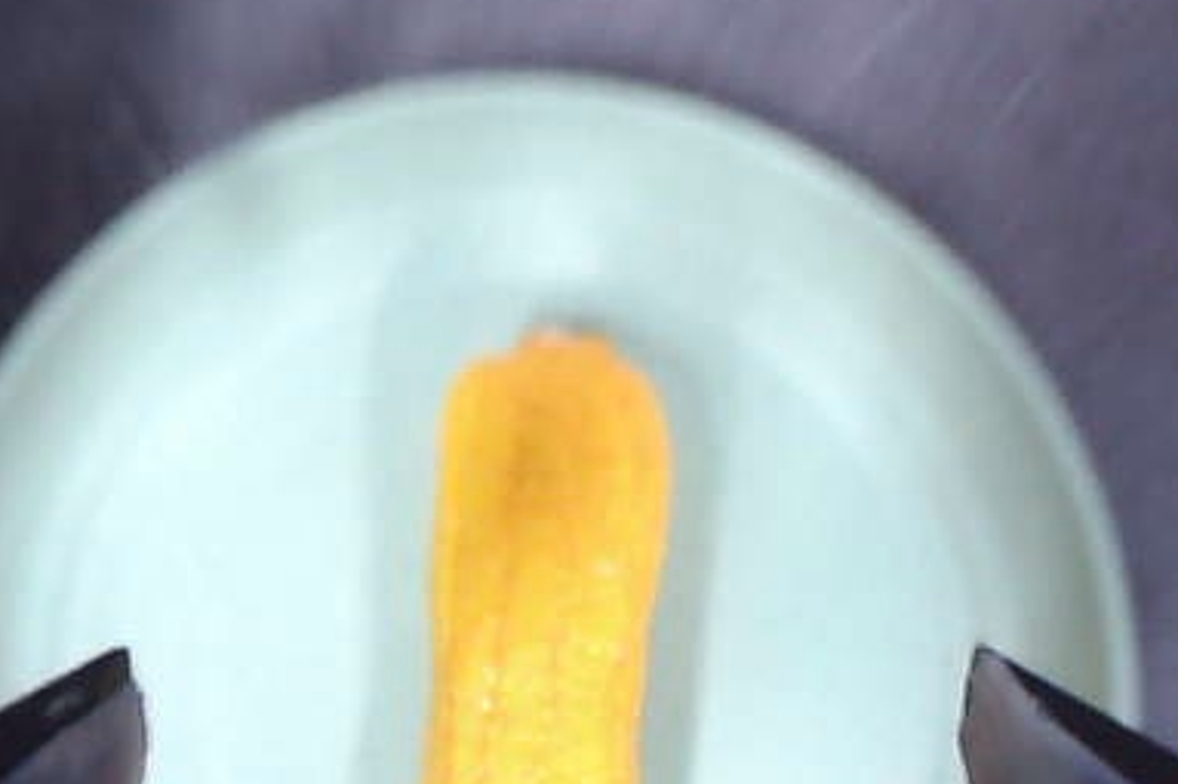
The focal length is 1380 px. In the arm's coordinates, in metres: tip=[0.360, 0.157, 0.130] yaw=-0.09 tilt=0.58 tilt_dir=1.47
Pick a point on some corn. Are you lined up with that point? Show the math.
Corn: at (539, 730)
Spot straight below the gripper: (547, 696)
Gap right in the image ~ -0.001 m
Gap up in the image ~ -0.005 m
Image right, in the arm's axes = (cos(yaw), sin(yaw)) = (cos(-0.09), sin(-0.09)) = (0.996, -0.090)
Image up, in the arm's axes = (-sin(yaw), cos(yaw)) = (0.090, 0.996)
Move = gap right * image right + gap up * image up = -0.001 * (0.996, -0.090) + (-0.005) * (0.090, 0.996) = (-0.001, -0.005) m
Target = tip + move = (0.360, 0.157) + (-0.001, -0.005) = (0.359, 0.152) m
Distance to move = sqrt((-0.001)**2 + (-0.005)**2) = 0.005 m
Lined up (within 0.02 m)? 0.005 < 0.02, so yes
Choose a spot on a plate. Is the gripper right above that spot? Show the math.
Plate: at (902, 484)
Spot straight below the gripper: (547, 696)
Gap right in the image ~ 0.063 m
Gap up in the image ~ 0.038 m
Image right, in the arm's axes = (cos(yaw), sin(yaw)) = (cos(-0.09), sin(-0.09)) = (0.996, -0.090)
Image up, in the arm's axes = (-sin(yaw), cos(yaw)) = (0.090, 0.996)
Move = gap right * image right + gap up * image up = 0.063 * (0.996, -0.090) + 0.038 * (0.090, 0.996) = (0.066, 0.032) m
Target = tip + move = (0.360, 0.157) + (0.066, 0.032) = (0.426, 0.189) m
Distance to move = sqrt(0.066**2 + 0.032**2) = 0.073 m
Lined up (within 0.02 m)? 0.073 >= 0.02, so no
